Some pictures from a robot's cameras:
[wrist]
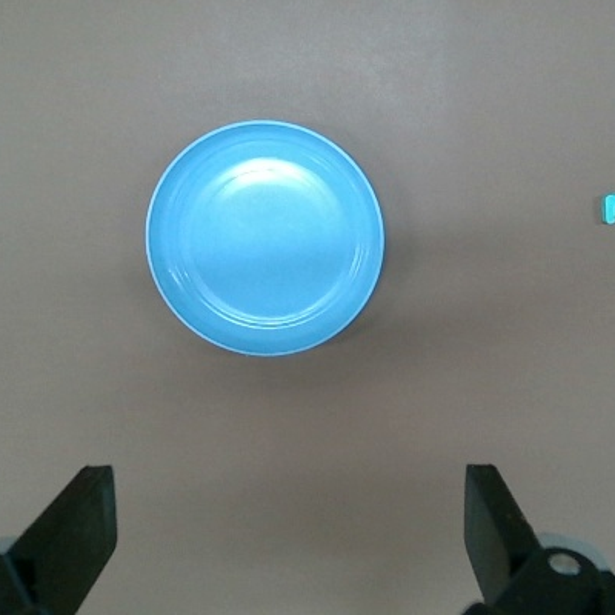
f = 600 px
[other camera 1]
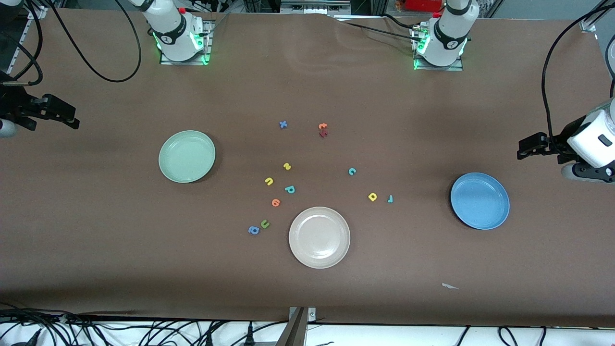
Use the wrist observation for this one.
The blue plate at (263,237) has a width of 20.0 centimeters.
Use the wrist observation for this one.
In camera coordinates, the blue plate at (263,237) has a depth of 51.6 centimeters.
